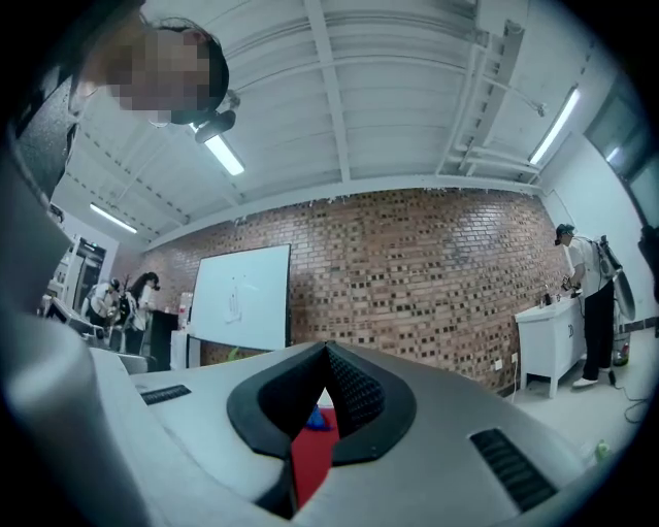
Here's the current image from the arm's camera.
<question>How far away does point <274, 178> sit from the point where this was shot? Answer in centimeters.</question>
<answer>218.7 cm</answer>
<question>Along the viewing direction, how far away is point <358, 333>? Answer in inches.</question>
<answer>54.3 in</answer>
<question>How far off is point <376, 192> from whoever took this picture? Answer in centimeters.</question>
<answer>191.5 cm</answer>
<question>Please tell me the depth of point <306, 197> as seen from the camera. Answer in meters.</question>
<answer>2.086 m</answer>
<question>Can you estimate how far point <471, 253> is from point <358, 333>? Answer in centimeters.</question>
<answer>156.1 cm</answer>
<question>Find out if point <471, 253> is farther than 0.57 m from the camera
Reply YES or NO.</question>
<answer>YES</answer>
